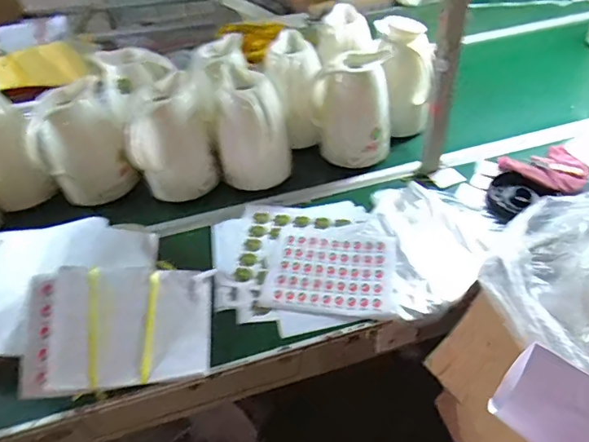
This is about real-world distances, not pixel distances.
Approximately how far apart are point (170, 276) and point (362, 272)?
13.77 inches

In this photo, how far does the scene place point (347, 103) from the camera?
3.442ft

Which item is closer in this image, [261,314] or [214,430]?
[261,314]

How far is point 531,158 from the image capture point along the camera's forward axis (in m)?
1.050

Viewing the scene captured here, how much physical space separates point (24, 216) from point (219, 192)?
17.89 inches

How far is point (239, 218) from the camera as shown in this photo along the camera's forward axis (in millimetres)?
1000

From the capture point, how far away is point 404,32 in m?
1.060

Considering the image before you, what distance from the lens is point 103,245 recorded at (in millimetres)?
844

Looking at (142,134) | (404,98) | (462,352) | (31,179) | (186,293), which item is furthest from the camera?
(404,98)

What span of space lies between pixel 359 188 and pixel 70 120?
61.8cm

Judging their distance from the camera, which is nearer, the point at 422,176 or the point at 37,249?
the point at 37,249

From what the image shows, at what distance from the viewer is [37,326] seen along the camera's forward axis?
74.7 cm

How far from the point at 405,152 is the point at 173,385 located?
73.6 cm

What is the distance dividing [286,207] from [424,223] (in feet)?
0.966

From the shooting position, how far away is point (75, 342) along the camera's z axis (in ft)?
2.449

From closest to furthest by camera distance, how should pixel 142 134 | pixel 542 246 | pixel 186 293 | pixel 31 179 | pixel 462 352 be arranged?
pixel 542 246 → pixel 462 352 → pixel 186 293 → pixel 142 134 → pixel 31 179

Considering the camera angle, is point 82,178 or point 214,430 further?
point 214,430

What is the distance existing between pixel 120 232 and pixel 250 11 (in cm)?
135.4

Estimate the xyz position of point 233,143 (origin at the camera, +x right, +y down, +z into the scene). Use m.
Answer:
(-0.132, -0.167, 1.017)

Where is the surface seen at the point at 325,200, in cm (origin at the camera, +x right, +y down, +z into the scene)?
(6.9, -4.6, 102.6)

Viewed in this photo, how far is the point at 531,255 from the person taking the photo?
2.076 feet

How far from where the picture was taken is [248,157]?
40.77 inches

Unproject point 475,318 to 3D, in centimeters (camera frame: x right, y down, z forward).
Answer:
(27.0, 14.5, 68.9)
